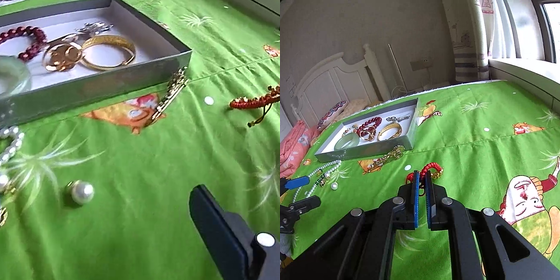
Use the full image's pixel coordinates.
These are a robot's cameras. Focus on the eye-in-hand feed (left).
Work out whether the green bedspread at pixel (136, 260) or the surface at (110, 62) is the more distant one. the surface at (110, 62)
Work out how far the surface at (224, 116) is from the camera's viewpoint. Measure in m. 0.223 m
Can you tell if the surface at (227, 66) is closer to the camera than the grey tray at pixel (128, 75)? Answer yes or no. no
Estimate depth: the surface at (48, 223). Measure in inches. 5.4 in
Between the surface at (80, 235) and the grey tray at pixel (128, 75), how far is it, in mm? 133 mm
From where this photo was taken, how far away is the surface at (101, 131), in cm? 19.0 cm
